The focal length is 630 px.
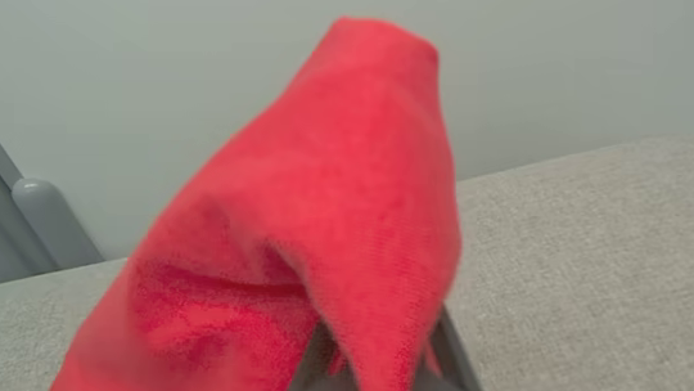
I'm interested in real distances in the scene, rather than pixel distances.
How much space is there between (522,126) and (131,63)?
367 millimetres

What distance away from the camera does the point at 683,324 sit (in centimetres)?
23.5

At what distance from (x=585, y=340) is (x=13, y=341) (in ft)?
0.819

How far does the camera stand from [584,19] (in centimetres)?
57.3

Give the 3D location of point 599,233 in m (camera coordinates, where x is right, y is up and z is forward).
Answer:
(0.117, -0.017, 0.286)

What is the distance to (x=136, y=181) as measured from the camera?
2.037 feet

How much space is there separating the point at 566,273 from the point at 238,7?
365 mm

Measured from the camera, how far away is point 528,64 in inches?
23.41

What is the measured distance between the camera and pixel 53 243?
65.1 cm

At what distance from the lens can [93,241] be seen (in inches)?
25.95

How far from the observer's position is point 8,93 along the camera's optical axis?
54.6cm

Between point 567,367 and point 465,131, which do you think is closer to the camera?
point 567,367

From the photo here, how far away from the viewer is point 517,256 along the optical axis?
0.924ft

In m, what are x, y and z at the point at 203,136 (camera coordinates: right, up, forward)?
(-0.131, 0.053, 0.598)

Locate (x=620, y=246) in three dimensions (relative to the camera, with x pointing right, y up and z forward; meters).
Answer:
(0.123, -0.022, 0.276)

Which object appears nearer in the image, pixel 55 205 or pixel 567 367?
pixel 567 367

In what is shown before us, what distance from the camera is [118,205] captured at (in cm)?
63.6

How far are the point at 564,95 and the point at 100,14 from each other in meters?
0.419
